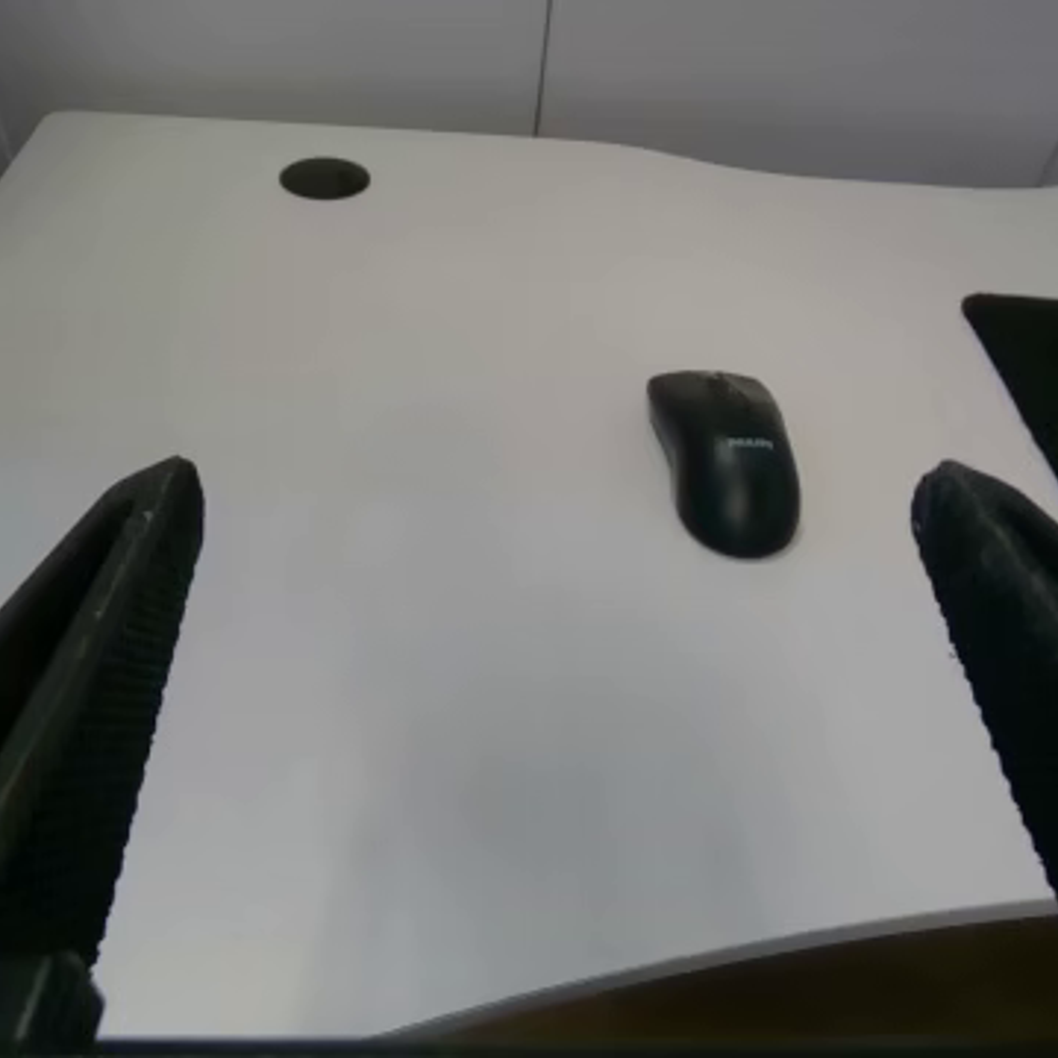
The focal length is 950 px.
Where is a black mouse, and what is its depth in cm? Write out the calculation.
Position in the image: (721, 430)
Edge pixels: (674, 476), (787, 444)
Apparent size = sqrt((787 - 674)^2 + (476 - 444)^2) = 117 px
True size ≈ 5.0 cm
Depth = focal length * true size / apparent size = 950 * 5.0 / 117 = 40.6 cm
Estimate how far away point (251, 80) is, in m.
0.65
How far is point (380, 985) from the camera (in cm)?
27.4
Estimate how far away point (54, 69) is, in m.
0.64
